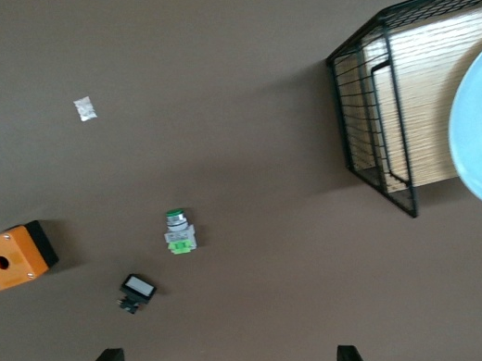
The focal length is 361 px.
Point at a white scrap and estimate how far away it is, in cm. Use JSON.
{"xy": [85, 108], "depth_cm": 51.4}
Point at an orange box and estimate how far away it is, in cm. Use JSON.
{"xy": [7, 257], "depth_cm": 51.6}
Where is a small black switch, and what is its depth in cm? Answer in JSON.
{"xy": [136, 291], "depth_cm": 56.6}
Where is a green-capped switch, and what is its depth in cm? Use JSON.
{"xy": [180, 232], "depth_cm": 54.0}
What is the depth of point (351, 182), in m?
0.535
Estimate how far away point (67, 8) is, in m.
0.476
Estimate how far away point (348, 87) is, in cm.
47.3
